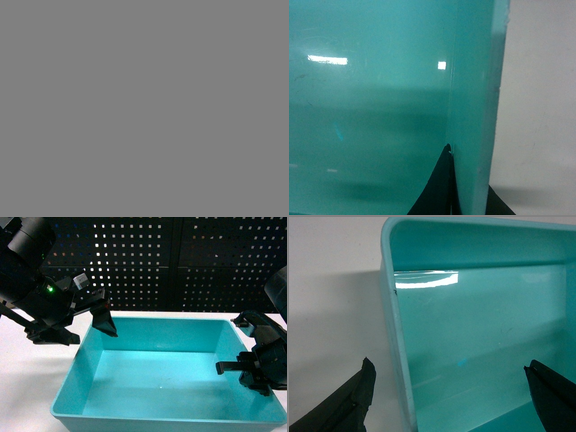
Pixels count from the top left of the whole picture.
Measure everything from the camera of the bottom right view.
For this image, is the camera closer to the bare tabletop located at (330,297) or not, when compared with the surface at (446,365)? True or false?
True.
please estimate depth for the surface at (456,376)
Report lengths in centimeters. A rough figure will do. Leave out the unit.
23
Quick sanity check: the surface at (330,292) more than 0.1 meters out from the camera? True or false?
True.
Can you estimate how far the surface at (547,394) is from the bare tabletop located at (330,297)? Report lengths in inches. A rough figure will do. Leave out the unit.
7
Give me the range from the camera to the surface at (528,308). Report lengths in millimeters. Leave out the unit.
262
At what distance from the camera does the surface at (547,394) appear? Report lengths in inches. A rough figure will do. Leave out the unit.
3
